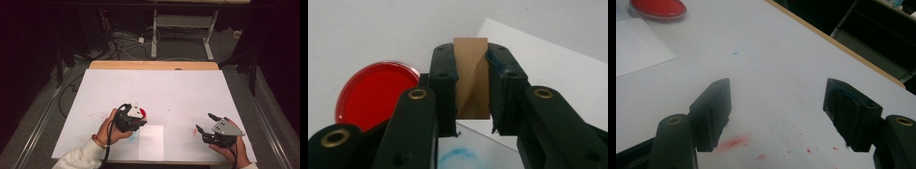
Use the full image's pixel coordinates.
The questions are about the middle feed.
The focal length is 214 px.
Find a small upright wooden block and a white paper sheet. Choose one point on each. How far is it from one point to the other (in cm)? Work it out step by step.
Small upright wooden block: at (472, 78), depth ≈ 10.1 cm
White paper sheet: at (570, 76), depth ≈ 18.0 cm
Gap in the image plane ≈ 8.8 cm
Depth gap = 18.0 - 10.1 = 7.9 cm
Straight-line distance = √(gap in the image plane² + depth gap²) = √(8.8² + 7.9²) = 11.8 cm
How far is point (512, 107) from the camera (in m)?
0.09
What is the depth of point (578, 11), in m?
0.20
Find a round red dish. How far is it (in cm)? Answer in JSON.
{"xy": [375, 91], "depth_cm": 17.6}
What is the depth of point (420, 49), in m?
0.20
